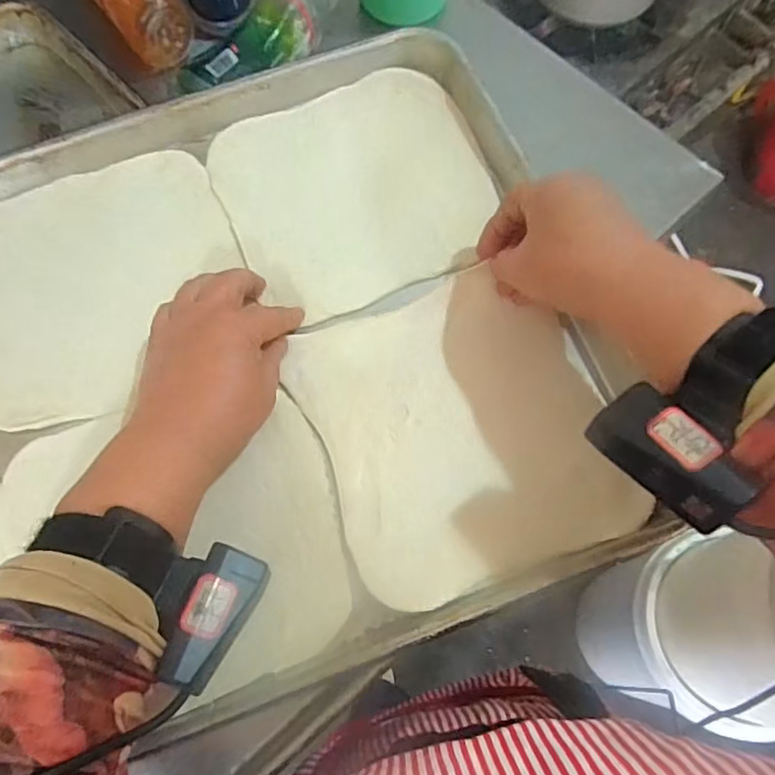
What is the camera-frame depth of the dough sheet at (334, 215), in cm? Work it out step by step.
Edge pixels: (238, 244), (481, 156)
Real span across the view ~ 18.7 cm
Span in the image = sqrt((481 - 238)**2 + (244 - 156)**2) = 258 px
Focal length ~ 600 px
Depth = focal length * real span / span in the image = 600 * 18.7 / 258 = 43.5 cm
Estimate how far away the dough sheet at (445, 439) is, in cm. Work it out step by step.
Edge pixels: (429, 291), (537, 567)
Real span across the view ~ 18.8 cm
Span in the image = sqrt((537 - 429)**2 + (567 - 291)**2) = 296 px
Depth = focal length * real span / span in the image = 600 * 18.8 / 296 = 38.1 cm
